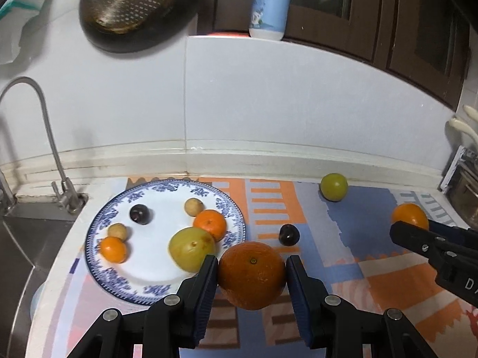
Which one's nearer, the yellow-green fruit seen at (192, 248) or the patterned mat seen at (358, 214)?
The yellow-green fruit sits closer.
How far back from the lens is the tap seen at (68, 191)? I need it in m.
Somewhere near 0.271 m.
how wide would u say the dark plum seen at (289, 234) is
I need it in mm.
Approximately 28 mm.
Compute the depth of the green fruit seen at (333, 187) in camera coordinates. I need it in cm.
Roughly 33.5 cm from the viewpoint.
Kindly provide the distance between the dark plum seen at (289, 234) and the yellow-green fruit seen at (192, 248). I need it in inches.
~4.8 in
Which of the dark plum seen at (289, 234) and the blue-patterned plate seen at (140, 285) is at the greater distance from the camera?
The dark plum sits farther back.
